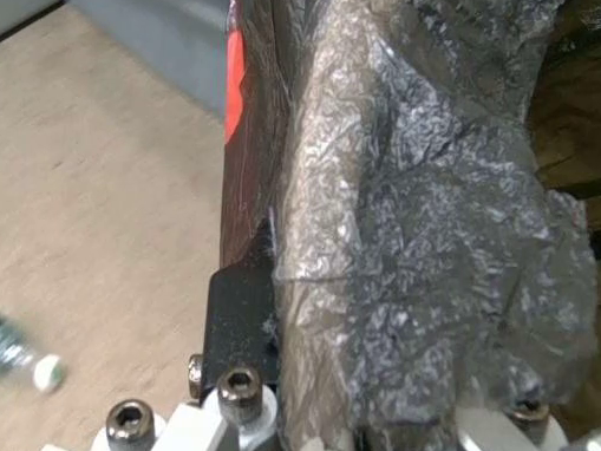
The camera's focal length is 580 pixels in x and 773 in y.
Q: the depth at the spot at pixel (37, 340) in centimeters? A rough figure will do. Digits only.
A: 73
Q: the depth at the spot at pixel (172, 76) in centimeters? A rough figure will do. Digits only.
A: 108
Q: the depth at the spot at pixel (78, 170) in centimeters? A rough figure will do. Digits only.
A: 96
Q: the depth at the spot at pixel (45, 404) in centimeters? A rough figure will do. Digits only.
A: 66
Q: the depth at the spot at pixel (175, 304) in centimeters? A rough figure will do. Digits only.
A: 76
